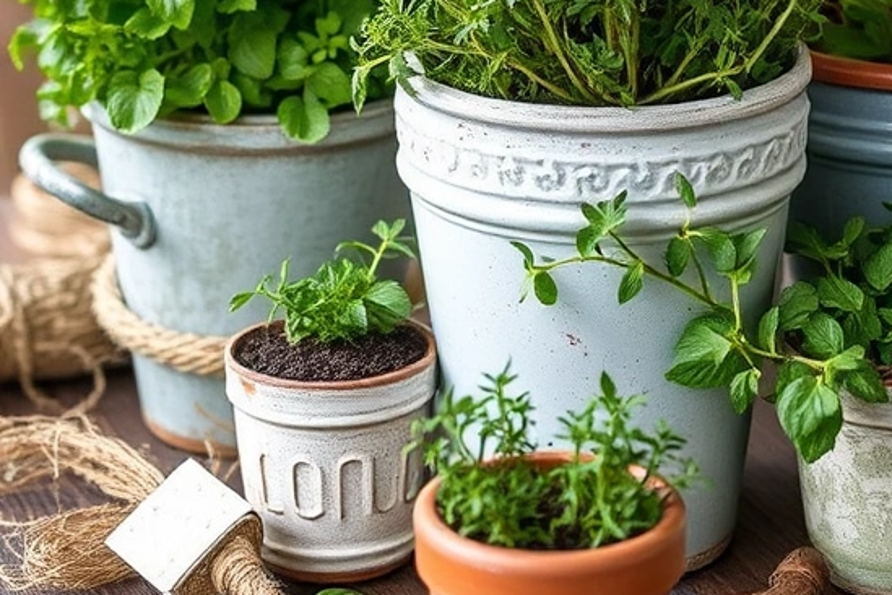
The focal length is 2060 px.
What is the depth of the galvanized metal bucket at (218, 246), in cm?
116.3
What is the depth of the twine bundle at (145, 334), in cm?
117.3
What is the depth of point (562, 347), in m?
0.972
